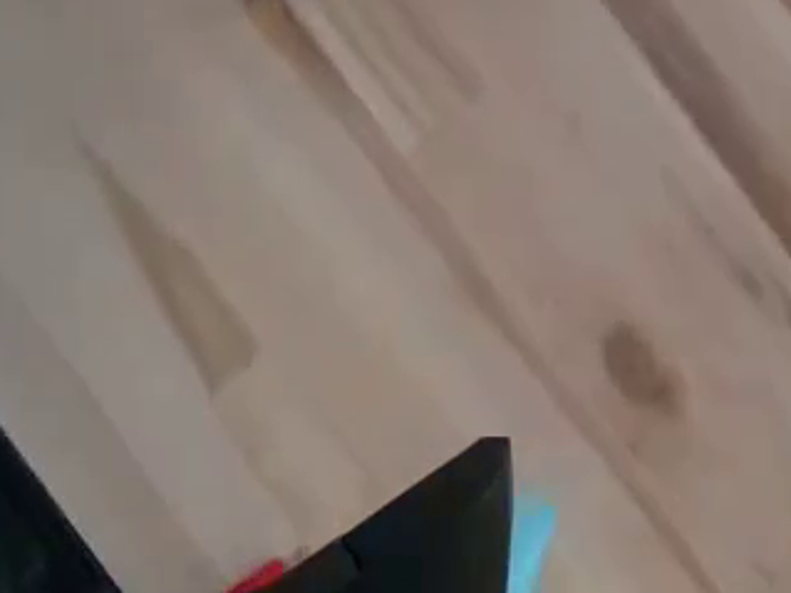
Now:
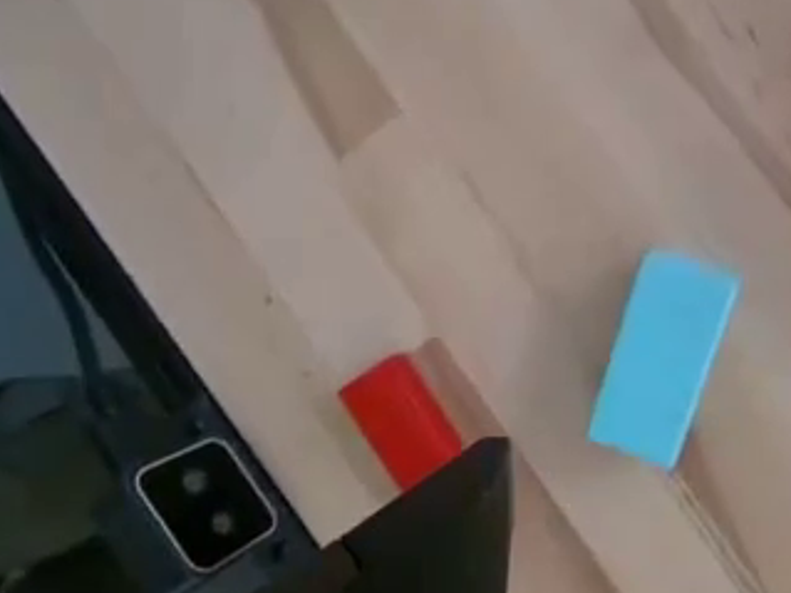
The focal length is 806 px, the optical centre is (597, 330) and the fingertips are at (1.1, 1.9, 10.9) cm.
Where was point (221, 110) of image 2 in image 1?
[109, 340]
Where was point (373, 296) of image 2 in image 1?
[248, 508]
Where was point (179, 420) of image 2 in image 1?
out of view
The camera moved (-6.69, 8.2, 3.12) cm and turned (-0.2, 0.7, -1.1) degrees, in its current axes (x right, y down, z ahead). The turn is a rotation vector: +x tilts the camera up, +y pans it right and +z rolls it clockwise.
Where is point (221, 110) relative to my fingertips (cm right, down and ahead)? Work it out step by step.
Match in image 1: (109, 340)
Lens distortion: small
Corrected for the turn = (109, 340) rotated by (0.2, -0.7, 1.1) degrees = (95, 328)
Disparity in y = 328 - 110 = 218 px
Pixels from centre = 328 - 330 = -2 px
Depth = (focal length * move down - pixels from centre * move ahead) / disparity = (806 * 8.2 - (-2) * 3.12) / 218 = (6609.2 - (-6.24)) / 218 = 6615.44 / 218 = 30.3 cm
Right of the camera ≈ -14.3 cm
Down from the camera ≈ -8.4 cm
From the fingertips = (right, down, depth) - fingertips = (-14.3, -8.4, 30.3) - (1.1, 1.9, 10.9) = (-15.4, -10.3, 19.4) cm
Between the fingers? no
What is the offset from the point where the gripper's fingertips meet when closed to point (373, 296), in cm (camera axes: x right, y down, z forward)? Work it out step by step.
Match in image 1: (248, 508)
Lens distortion: small
Corrected for the turn = (248, 508) rotated by (0.2, -0.7, 1.1) degrees = (233, 499)
Disparity in y = 499 - 296 = 203 px
Pixels from centre = 499 - 330 = 169 px
Depth = (focal length * move down - pixels from centre * move ahead) / disparity = (806 * 8.2 - 169 * 3.12) / 203 = (6609.2 - 527.28) / 203 = 6081.92 / 203 = 30.0 cm
Right of the camera = (x - centre x) * depth / focal length = (373 - 597) * 30.0 / 806 = -8.3 cm
Down from the camera = (y - centre y) * depth / focal length = (296 - 330) * 30.0 / 806 = -1.3 cm
From the fingertips = (right, down, depth) - fingertips = (-8.3, -1.3, 30.0) - (1.1, 1.9, 10.9) = (-9.4, -3.2, 19.1) cm
Between the fingers? no
